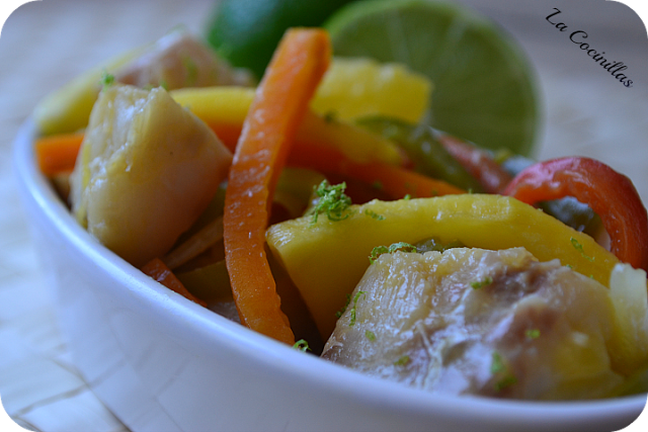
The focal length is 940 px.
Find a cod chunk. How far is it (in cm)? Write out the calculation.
Location: (483, 327)
Edges: (343, 315), (641, 342)
Span in the image = sqrt((641 - 343)^2 + (342 - 315)^2) = 299 px
Physical span ≈ 4.4 cm
Distance = focal length * physical span / span in the image = 940 * 4.4 / 299 = 13.8 cm
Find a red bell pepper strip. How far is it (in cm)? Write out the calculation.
Location: (477, 163)
Edges: (439, 133), (505, 186)
Span in the image = sqrt((505 - 439)^2 + (186 - 133)^2) = 85 px
Physical span ≈ 1.9 cm
Distance = focal length * physical span / span in the image = 940 * 1.9 / 85 = 21.0 cm
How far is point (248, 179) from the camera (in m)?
0.172
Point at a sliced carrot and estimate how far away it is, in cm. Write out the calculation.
Location: (265, 171)
Edges: (244, 323), (293, 31)
Span in the image = sqrt((293 - 244)^2 + (323 - 31)^2) = 296 px
Physical span ≈ 5.5 cm
Distance = focal length * physical span / span in the image = 940 * 5.5 / 296 = 17.5 cm
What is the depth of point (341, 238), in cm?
15.9
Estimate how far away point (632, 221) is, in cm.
16.5
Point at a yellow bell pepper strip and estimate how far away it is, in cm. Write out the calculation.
Location: (412, 225)
Edges: (272, 252), (610, 252)
Span in the image = 610 - 272 = 338 px
Physical span ≈ 5.7 cm
Distance = focal length * physical span / span in the image = 940 * 5.7 / 338 = 15.9 cm
